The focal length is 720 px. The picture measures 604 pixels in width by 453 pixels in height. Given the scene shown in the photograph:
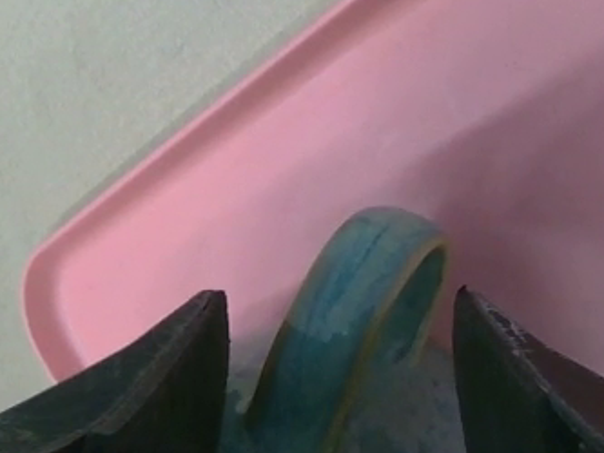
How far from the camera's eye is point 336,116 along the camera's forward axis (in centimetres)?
18.3

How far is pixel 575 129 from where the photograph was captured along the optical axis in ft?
0.50

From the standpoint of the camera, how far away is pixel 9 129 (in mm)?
261

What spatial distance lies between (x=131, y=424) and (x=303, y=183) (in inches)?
4.74

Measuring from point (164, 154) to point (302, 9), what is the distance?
6.0 cm

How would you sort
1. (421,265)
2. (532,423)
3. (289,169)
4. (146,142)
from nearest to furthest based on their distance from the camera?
(532,423)
(421,265)
(289,169)
(146,142)

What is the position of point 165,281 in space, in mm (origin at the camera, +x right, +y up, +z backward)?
(-44, -18, -236)

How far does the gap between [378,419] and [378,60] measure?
8.6 cm

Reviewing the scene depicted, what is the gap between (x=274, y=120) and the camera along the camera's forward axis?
0.19 metres

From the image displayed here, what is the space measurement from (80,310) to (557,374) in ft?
0.67

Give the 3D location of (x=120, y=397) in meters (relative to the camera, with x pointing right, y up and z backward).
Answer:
(-0.023, -0.021, -0.091)

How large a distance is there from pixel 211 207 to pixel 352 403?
98mm

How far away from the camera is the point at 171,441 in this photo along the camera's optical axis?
9.6cm

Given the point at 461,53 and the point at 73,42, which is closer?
the point at 461,53

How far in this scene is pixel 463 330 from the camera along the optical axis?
129mm

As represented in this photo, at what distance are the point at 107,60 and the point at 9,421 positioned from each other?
161 millimetres

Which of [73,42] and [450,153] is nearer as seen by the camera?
[450,153]

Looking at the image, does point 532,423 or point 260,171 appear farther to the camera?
point 260,171

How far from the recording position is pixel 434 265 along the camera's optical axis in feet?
0.47

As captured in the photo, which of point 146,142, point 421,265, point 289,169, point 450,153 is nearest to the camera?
point 421,265

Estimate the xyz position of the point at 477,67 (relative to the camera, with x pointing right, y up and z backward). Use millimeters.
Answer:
(40, 36, -160)

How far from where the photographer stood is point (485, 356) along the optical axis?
11.0cm

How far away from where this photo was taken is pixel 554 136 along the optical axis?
6.13 inches
